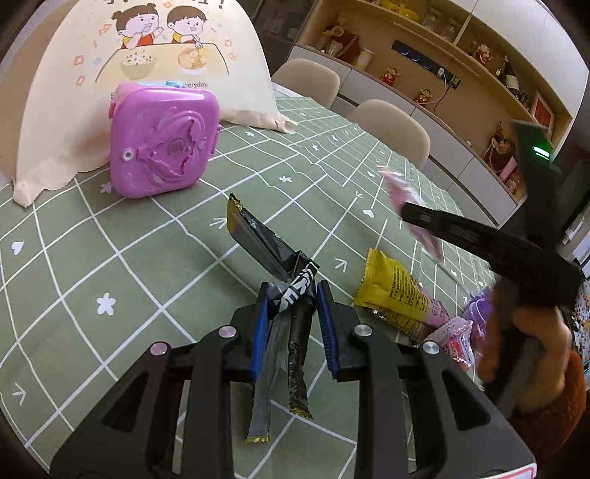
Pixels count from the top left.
Where in the image can you see the table?
[154, 236]
For the spot at pixel [261, 55] and the spot at pixel [331, 254], whose distance to the camera is larger?
The spot at pixel [261, 55]
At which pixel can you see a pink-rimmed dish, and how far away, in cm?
This photo doesn't show any pink-rimmed dish.
